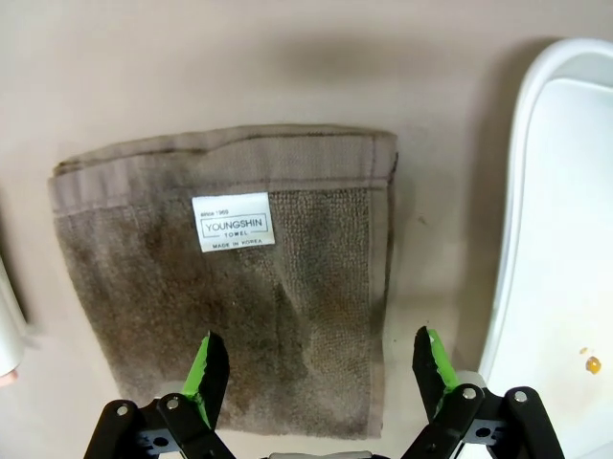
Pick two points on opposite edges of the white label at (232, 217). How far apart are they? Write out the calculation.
Physical span ≈ 2.2 cm
Endpoints: (230, 195), (236, 248)
Apparent span = √((236 - 230)² + (248 - 195)²) = 53 px
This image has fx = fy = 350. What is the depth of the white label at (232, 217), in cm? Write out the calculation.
Distance from the camera = focal length × physical span / apparent span = 350 × 2.2 / 53 = 14.5 cm
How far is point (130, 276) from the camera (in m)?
0.152
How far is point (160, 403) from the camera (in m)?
0.094
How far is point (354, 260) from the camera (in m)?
0.143
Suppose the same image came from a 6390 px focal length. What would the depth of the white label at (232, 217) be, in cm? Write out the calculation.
Distance from the camera = focal length × physical span / apparent span = 6390 × 2.2 / 53 = 265.2 cm
